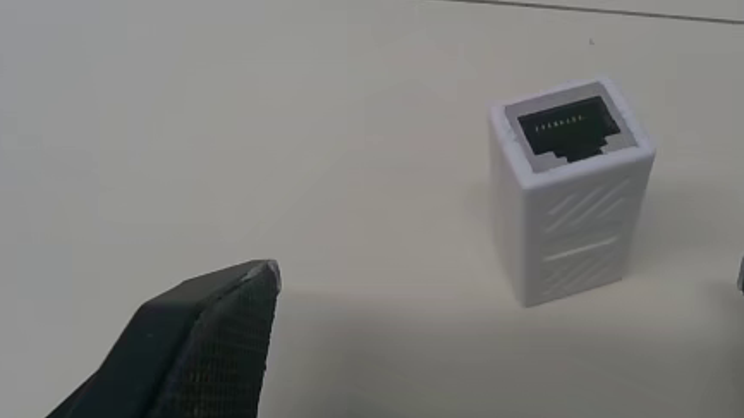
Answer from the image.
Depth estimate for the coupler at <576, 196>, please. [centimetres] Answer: ~9 centimetres.
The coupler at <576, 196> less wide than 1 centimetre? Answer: No.
